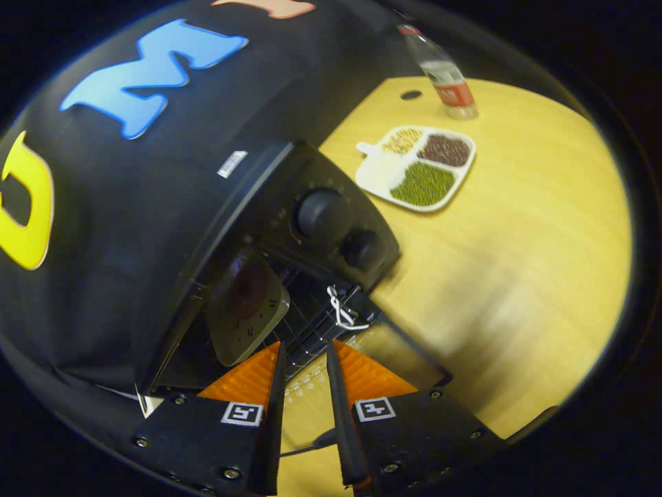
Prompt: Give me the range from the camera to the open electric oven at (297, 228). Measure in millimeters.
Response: Around 149 millimeters.

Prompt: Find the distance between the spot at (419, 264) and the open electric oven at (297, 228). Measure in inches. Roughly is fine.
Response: Around 6 inches.

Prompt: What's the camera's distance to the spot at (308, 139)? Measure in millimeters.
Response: Around 445 millimeters.

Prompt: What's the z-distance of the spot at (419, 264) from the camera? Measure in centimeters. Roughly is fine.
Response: Around 24 centimeters.

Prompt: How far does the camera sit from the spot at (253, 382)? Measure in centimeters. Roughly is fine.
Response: Around 8 centimeters.

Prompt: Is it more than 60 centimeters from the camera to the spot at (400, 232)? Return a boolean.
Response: False

